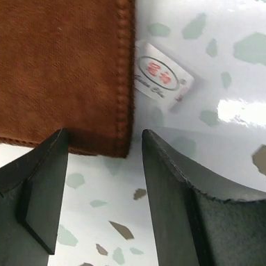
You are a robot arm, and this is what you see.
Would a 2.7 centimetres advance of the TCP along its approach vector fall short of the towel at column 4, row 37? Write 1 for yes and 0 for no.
1
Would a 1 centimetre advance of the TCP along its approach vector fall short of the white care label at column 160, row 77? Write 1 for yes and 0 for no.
1
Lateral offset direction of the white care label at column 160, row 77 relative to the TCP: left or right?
right
